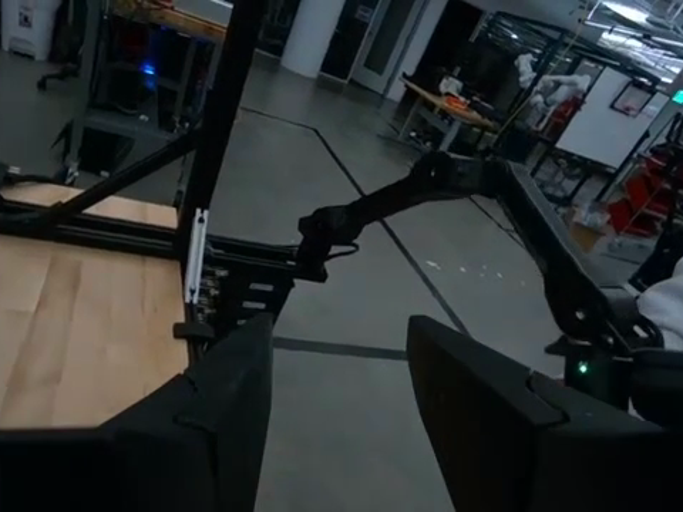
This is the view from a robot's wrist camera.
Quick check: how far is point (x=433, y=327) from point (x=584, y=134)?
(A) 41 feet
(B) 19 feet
B

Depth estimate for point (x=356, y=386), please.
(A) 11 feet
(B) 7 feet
B

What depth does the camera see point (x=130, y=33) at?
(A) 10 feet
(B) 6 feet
A

